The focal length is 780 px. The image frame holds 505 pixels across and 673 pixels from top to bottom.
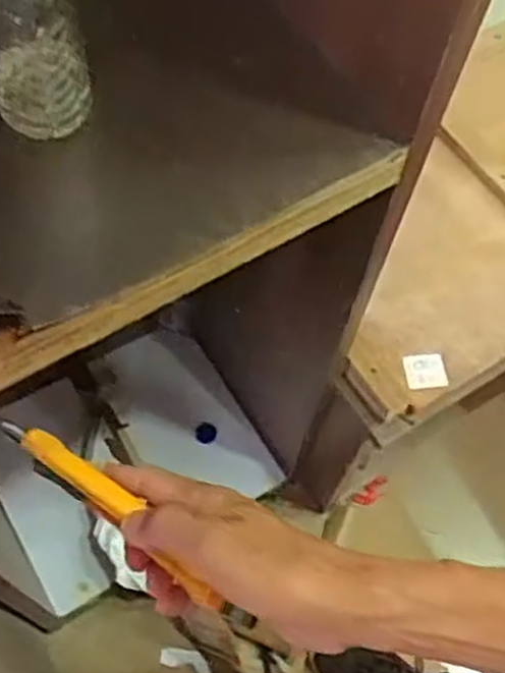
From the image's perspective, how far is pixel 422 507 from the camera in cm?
133.1

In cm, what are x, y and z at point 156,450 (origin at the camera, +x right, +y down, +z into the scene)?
(-15.6, 18.5, 125.6)

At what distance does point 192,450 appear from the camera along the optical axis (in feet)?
4.163

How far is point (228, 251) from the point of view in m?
0.508

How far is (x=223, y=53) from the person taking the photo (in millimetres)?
742

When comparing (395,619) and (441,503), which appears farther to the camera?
(441,503)

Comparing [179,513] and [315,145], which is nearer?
[179,513]

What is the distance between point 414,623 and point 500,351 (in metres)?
0.669

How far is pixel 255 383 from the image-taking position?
1.116 metres

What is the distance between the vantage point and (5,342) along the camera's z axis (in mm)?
452

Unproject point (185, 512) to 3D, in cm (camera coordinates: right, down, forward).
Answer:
(-3.3, 8.7, 38.4)

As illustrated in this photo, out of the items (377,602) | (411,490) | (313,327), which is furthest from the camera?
(411,490)

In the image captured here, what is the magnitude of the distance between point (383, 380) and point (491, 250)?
0.255 metres

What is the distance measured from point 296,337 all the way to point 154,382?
31.6 cm

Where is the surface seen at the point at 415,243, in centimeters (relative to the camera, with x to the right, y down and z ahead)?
(21.0, -11.9, 101.7)

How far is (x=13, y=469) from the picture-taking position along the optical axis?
116.0cm

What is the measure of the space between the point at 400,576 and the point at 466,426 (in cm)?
106.0

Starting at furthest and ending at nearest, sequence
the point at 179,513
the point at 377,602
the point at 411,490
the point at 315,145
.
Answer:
the point at 411,490, the point at 315,145, the point at 179,513, the point at 377,602

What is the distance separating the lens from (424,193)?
1.042 m

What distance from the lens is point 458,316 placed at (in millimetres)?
984

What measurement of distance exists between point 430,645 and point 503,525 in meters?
1.082

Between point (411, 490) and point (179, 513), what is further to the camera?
point (411, 490)

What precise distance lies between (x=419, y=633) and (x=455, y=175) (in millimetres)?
815
